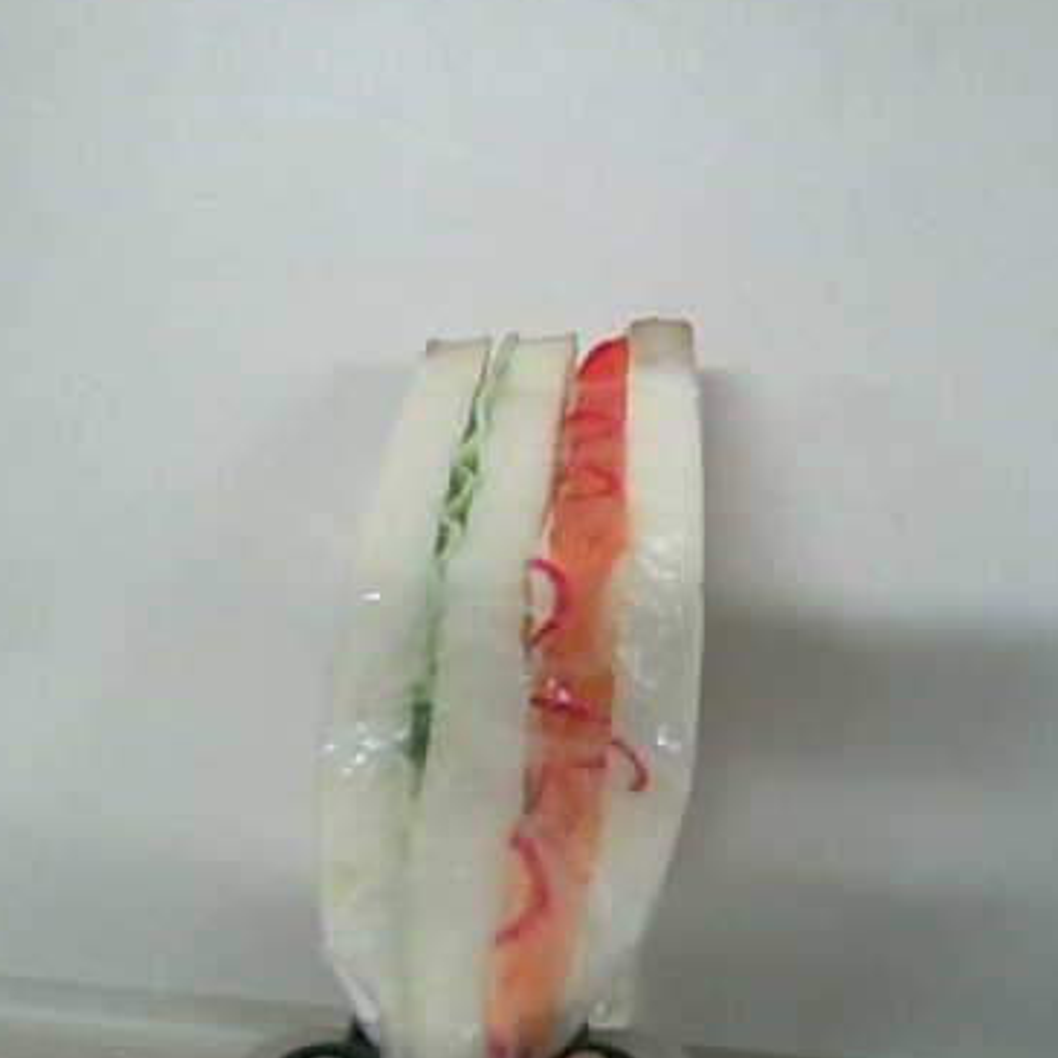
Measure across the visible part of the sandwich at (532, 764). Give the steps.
Real size ≈ 4.6 cm
Edge pixels: (323, 750), (690, 776)
Size in the image = sqrt((690 - 323)^2 + (776 - 750)^2) = 368 px
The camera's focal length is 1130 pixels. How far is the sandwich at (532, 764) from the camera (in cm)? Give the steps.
Depth = focal length * real size / size in the image = 1130 * 4.6 / 368 = 14.1 cm
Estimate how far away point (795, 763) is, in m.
0.237
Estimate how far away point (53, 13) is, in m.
0.218
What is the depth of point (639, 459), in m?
0.165
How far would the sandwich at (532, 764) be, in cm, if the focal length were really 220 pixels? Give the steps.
Depth = focal length * real size / size in the image = 220 * 4.6 / 368 = 2.7 cm
